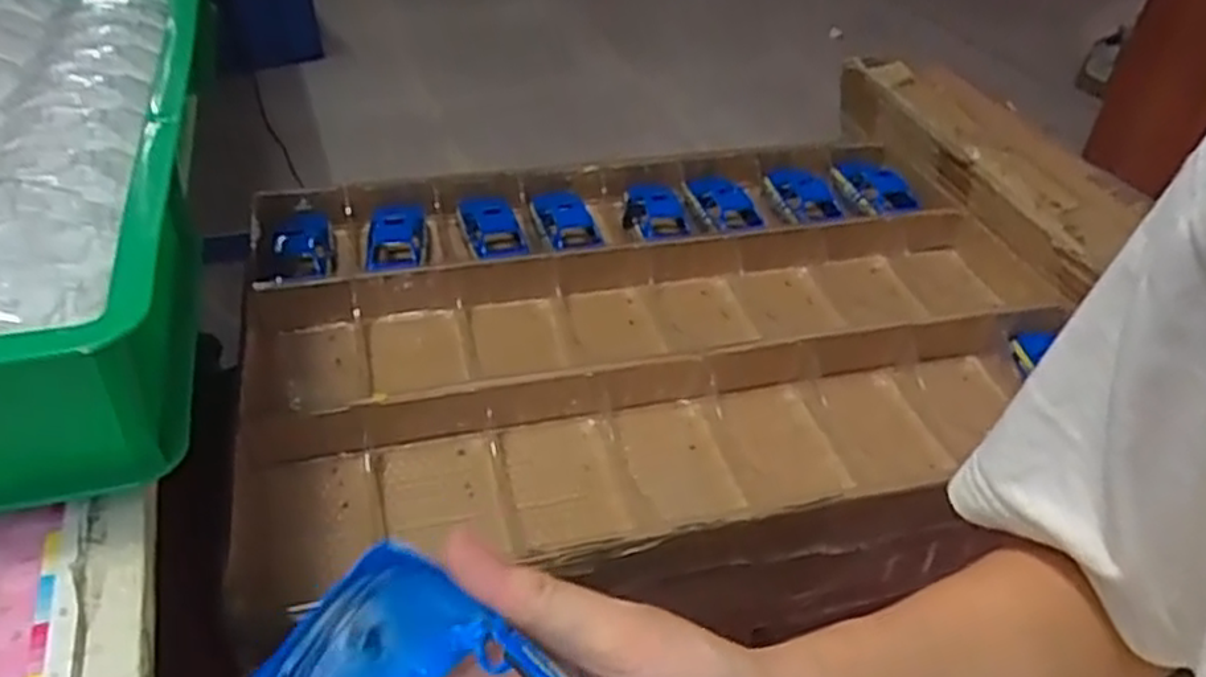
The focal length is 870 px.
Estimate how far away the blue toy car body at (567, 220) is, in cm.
83.4
